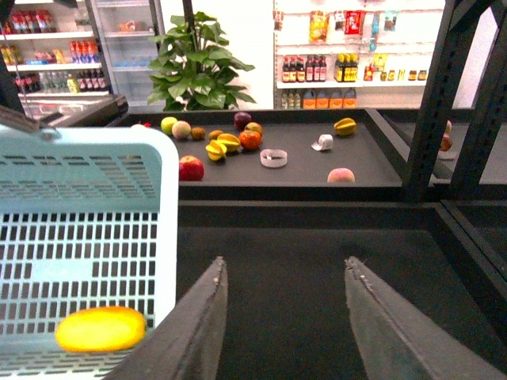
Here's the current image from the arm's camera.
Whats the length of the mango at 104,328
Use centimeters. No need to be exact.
11 cm

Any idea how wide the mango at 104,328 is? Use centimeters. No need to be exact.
5 cm

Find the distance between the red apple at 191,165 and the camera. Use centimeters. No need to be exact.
103 cm

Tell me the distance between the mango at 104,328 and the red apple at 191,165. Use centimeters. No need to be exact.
70 cm

